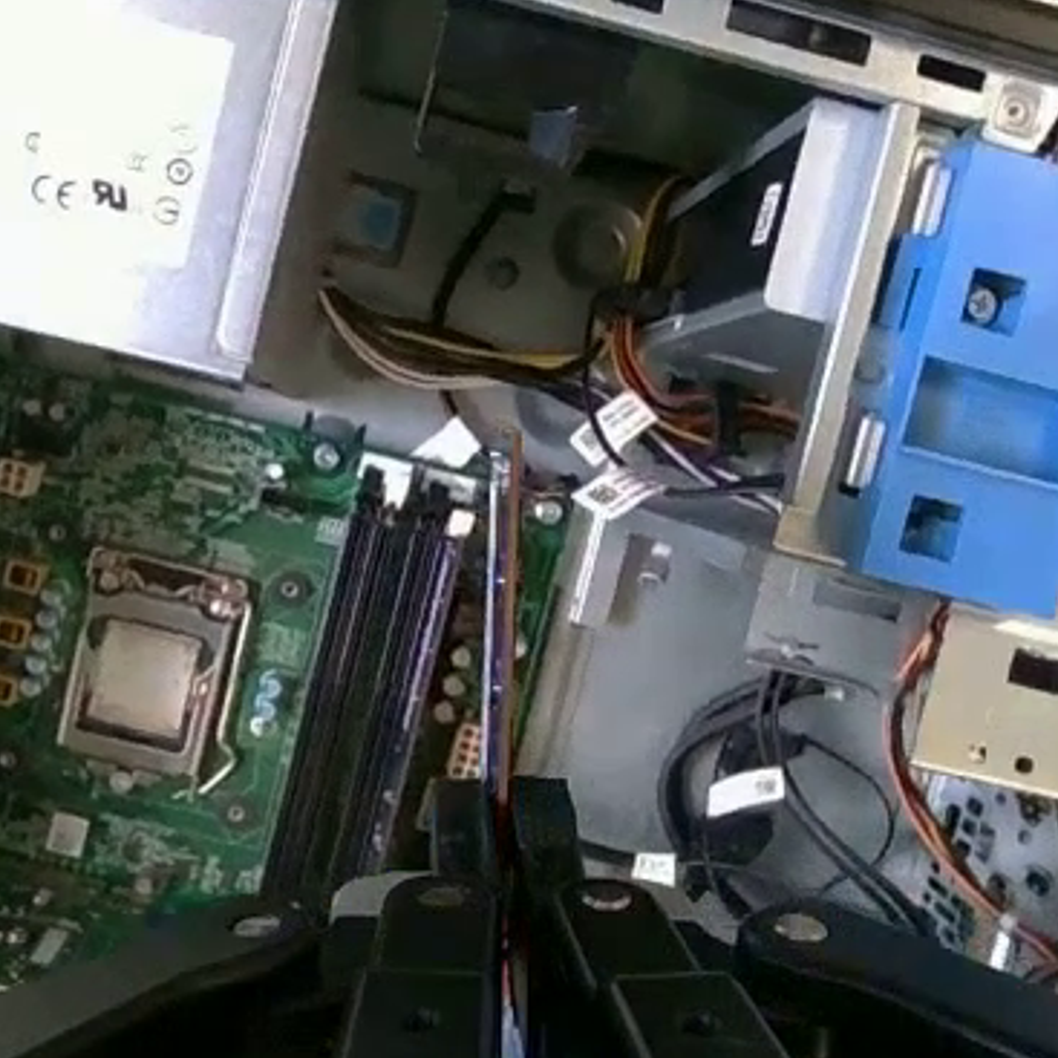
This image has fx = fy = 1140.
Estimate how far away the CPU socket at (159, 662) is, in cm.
36.3
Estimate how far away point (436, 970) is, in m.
0.101
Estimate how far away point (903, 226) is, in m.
0.216
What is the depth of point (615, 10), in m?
0.205
